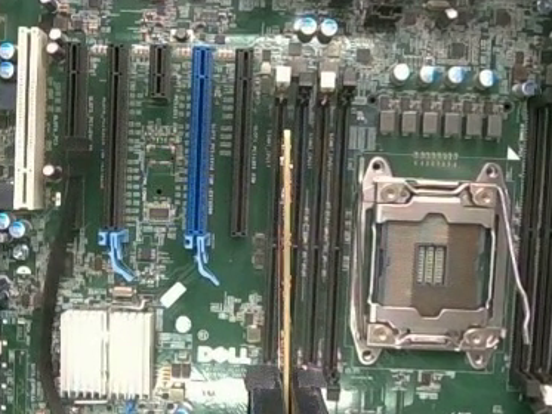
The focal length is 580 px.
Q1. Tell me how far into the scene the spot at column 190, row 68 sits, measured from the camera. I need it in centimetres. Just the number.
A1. 28.3

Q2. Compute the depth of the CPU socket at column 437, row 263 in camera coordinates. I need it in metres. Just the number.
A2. 0.289

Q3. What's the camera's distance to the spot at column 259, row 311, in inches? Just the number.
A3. 11.4

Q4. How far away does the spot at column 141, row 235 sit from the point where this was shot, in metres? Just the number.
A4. 0.286

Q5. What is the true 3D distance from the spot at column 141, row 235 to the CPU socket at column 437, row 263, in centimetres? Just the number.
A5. 14.6

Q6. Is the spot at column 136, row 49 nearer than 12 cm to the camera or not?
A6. No

